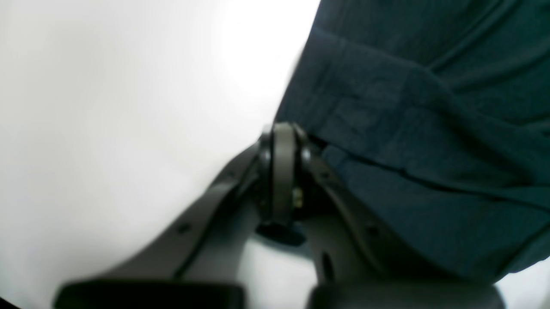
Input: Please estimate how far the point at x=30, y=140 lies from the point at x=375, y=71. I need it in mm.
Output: Looks like 211 mm.
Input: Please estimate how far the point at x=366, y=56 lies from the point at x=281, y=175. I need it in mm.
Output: Looks like 103 mm.
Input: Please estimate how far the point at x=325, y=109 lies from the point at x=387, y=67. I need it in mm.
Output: Looks like 48 mm.
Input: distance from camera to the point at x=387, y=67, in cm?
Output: It's 15.0 cm away.
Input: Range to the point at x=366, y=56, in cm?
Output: 14.8 cm from the camera.
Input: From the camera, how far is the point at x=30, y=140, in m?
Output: Looks like 0.132 m.
